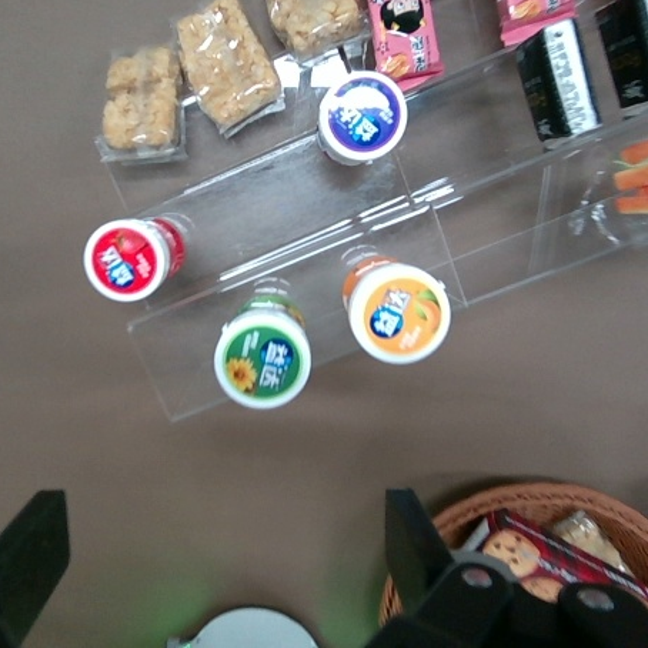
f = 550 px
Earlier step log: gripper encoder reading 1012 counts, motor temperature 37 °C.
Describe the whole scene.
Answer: A clear plastic rack on a grey-brown surface holds containers with red, blue, green and orange lids, along with wrapped snacks and dark packets. A wicker basket at the lower right holds a cookie package and another wrapped item. Black gripper parts show along the bottom edge.
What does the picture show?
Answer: A robot gripper's view of a clear tiered rack holding small round-lidded containers and packaged snacks, with a wicker basket nearby.
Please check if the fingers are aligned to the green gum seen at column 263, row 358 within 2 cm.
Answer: yep
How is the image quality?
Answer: Evenly lit, slightly soft and grainy.
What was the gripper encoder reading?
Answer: The gripper encoder reading was 1012 counts.
